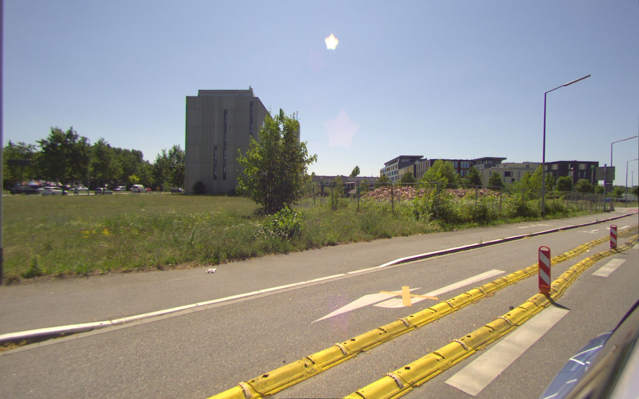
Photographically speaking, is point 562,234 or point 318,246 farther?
point 562,234

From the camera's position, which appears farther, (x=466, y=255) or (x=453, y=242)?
(x=453, y=242)

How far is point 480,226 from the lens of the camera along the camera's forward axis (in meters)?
15.4

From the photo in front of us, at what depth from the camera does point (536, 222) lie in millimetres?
18512

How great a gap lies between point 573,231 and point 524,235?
16.0ft

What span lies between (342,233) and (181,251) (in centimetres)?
472

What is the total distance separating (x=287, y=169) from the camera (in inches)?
648

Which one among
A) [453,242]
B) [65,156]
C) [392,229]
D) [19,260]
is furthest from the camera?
[65,156]

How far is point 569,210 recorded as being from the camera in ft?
89.1

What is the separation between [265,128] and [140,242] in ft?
32.4

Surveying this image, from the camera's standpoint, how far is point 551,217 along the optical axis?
22850 mm

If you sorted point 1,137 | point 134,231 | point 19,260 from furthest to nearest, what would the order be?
1. point 134,231
2. point 19,260
3. point 1,137

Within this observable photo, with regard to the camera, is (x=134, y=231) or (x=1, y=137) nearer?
(x=1, y=137)

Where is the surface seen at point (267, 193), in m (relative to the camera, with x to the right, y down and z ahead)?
(-2.61, -0.15, 18.06)

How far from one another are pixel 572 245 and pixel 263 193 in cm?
1232

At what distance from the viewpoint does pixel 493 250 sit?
9.15 metres

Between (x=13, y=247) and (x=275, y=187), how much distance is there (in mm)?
10253

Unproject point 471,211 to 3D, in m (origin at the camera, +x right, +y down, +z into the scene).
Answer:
(7.62, 0.74, 16.12)

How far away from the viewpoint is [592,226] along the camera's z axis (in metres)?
18.9

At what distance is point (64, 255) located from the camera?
6.37 meters

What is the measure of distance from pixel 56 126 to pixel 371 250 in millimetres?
61827

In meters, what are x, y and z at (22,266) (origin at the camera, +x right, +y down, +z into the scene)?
(-4.68, 1.08, 5.28)

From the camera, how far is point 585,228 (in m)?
16.8
